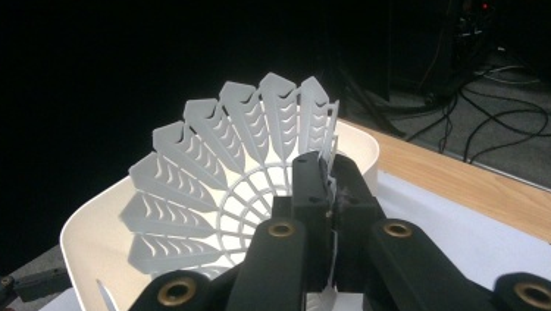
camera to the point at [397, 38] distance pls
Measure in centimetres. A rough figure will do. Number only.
139
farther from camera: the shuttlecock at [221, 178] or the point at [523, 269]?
point at [523, 269]
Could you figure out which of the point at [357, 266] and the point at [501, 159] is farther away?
point at [501, 159]
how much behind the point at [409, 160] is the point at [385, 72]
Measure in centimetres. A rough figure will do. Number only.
98
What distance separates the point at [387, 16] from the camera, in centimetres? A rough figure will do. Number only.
132
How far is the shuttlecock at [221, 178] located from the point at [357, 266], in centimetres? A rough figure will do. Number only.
10
